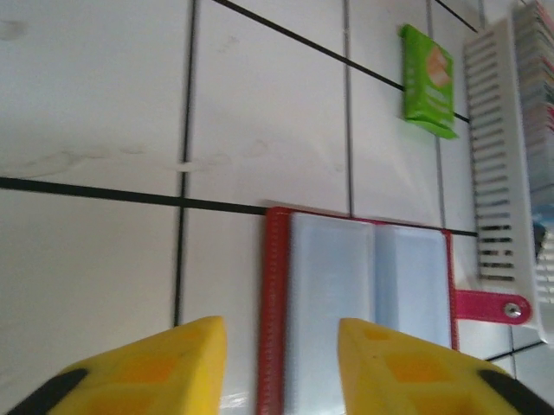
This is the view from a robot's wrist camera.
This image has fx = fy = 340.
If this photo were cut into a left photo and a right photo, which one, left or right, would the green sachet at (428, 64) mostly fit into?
right
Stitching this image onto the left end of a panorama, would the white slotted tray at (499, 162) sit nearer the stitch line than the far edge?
yes
